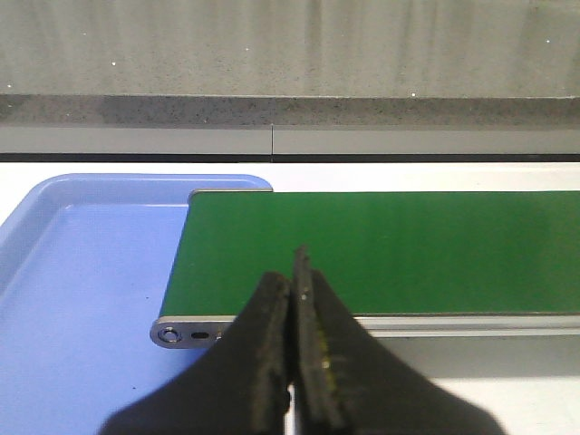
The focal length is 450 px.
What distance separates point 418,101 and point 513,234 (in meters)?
0.225

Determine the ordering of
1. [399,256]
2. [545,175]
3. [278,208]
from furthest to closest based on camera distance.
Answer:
[545,175], [278,208], [399,256]

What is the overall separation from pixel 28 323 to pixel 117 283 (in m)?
0.074

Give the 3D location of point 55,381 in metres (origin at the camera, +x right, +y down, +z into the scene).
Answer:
(-0.172, 0.133, 0.330)

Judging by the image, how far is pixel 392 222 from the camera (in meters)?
0.388

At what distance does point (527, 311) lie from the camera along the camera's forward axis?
0.312 m

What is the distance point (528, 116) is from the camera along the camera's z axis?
55.7cm

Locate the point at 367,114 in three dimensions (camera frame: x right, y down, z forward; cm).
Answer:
(9.6, -10.6, 55.7)

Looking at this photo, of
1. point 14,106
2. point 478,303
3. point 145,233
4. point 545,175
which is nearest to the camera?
point 478,303

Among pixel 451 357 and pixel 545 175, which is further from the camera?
pixel 545 175

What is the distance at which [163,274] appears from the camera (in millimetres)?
421

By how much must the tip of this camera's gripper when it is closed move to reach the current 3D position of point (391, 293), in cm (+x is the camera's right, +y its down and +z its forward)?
(7.2, 3.4, 20.5)

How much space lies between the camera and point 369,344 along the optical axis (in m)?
0.076

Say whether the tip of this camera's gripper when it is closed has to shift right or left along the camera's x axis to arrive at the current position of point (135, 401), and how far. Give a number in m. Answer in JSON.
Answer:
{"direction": "left", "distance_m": 0.110}

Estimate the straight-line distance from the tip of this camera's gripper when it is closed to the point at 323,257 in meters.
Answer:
0.236

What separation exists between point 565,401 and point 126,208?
17.47 inches

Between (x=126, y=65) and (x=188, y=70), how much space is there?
0.086 meters

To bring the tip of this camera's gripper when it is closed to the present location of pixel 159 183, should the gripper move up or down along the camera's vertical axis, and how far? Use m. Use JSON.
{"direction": "up", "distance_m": 0.051}

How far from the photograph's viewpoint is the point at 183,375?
0.067 m

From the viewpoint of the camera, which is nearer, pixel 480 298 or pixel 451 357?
pixel 480 298

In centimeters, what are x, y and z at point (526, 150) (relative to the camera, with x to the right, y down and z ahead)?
(31.2, -6.4, 59.6)

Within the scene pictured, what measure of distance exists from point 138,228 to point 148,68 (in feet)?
0.817

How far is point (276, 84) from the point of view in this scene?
22.45 inches

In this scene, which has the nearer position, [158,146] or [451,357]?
[451,357]

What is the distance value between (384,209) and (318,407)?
13.83 inches

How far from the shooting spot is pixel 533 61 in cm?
66.4

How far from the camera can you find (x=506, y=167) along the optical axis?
0.606 m
